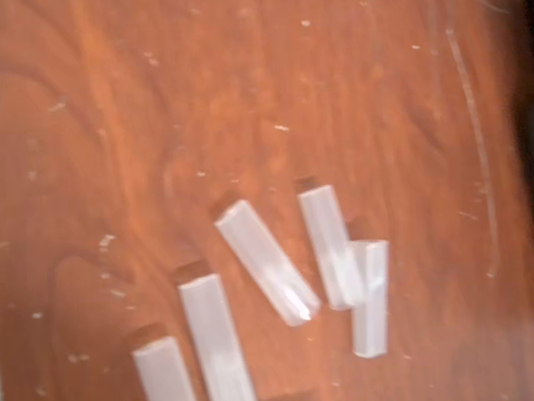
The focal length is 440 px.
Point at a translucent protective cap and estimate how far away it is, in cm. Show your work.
Pixel: (244, 230)
Edge pixels: (228, 208), (308, 319)
Span in pixels = √((308 - 228)² + (319 - 208)²) = 137 px
Physical span ≈ 4.5 cm
Distance = focal length · physical span / span in pixels = 440 · 4.5 / 137 = 14.5 cm
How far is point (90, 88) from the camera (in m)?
0.12
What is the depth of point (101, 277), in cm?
12.0
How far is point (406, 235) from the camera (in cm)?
19.5
